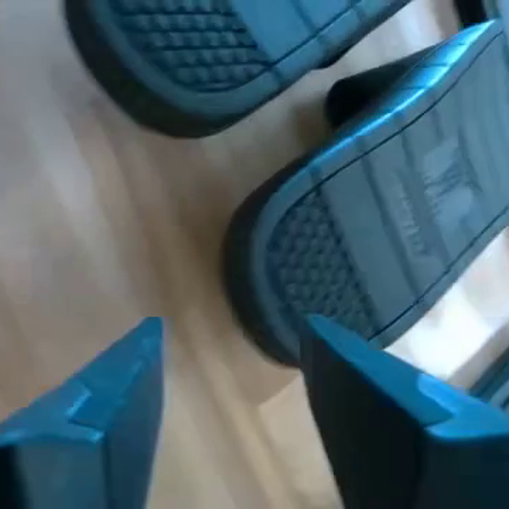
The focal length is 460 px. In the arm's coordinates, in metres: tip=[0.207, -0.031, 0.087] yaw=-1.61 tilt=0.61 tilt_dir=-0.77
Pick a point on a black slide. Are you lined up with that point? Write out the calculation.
Black slide: pixel (358, 233)
Spot straight below the gripper: (120, 313)
Gap right in the picture ≈ 0.078 m
Gap up in the picture ≈ 0.033 m
Picture right, in the arm's axes = (cos(yaw), sin(yaw)) = (cos(-1.61), sin(-1.61)) = (-0.039, -0.999)
Picture up, in the arm's axes = (-sin(yaw), cos(yaw)) = (0.999, -0.039)
Move = gap right × picture right + gap up × picture up = 0.078 × (-0.039, -0.999) + 0.033 × (0.999, -0.039) = (0.030, -0.079) m
New position = tip + move = (0.207, -0.031) + (0.030, -0.079) = (0.237, -0.110) m
Length of the move = √(0.030² + (-0.079)²) = 0.085 m
Lined up (within 0.02 m)? 0.085 ≥ 0.02, so no
